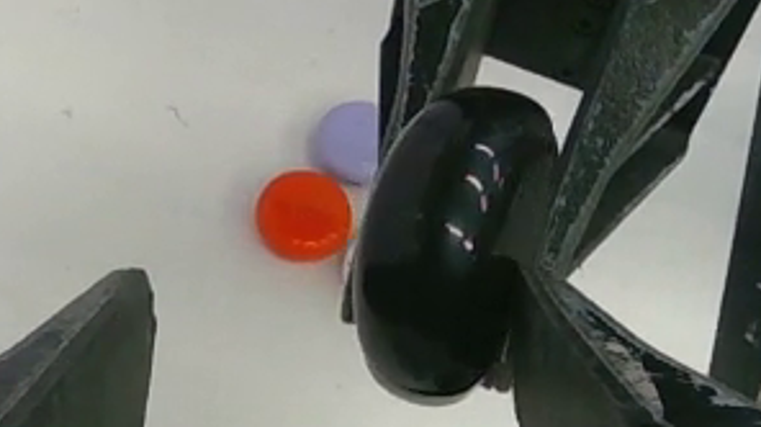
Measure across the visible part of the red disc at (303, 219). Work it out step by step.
Physical size ≈ 4.7 cm
Endpoints: (303, 171), (303, 261)
Apparent size = 261 - 171 = 90 px
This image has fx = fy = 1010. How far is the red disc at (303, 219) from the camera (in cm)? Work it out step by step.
Depth = focal length · physical size / apparent size = 1010 · 4.7 / 90 = 52.7 cm
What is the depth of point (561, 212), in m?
0.17
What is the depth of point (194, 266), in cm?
50.4
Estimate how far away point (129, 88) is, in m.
0.55
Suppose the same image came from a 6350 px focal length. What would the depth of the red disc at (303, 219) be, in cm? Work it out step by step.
Depth = focal length · physical size / apparent size = 6350 · 4.7 / 90 = 331.6 cm
